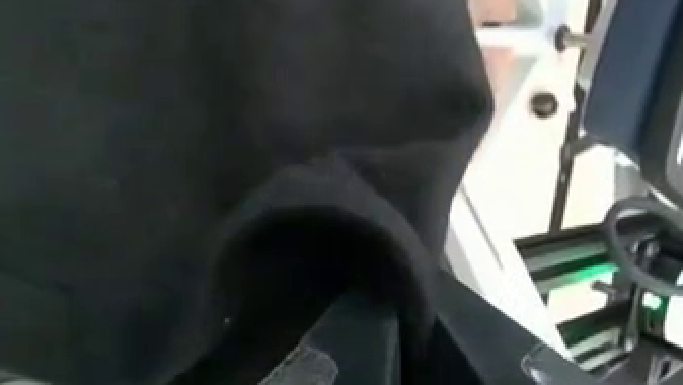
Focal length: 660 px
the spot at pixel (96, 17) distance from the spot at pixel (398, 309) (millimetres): 97
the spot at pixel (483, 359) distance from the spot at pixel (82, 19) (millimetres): 113
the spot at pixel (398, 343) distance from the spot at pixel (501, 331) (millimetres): 12
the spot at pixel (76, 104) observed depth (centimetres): 14.1
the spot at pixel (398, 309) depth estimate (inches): 3.4
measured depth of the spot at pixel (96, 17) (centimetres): 14.0
